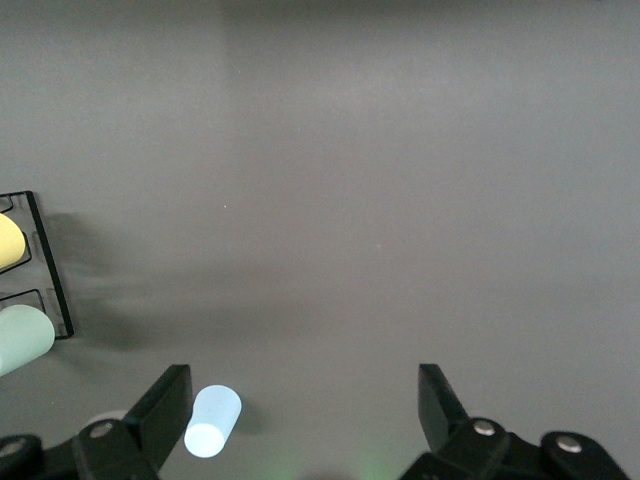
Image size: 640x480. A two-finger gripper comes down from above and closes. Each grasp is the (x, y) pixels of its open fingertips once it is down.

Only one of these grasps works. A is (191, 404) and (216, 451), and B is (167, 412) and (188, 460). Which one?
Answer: A

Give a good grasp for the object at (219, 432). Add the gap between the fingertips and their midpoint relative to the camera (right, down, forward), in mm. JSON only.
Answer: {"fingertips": [[188, 419], [235, 433]], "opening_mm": 72, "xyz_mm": [-163, 274, 569]}

